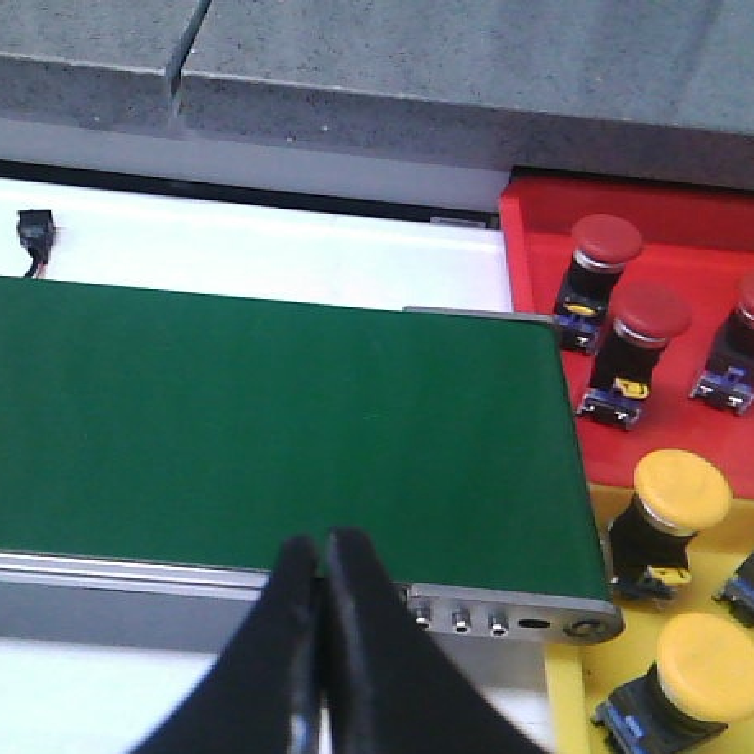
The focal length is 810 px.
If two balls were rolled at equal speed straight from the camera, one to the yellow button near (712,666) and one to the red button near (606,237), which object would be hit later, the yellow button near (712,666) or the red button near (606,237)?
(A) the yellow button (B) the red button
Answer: (B)
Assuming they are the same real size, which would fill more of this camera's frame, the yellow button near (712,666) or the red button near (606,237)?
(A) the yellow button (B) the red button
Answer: (A)
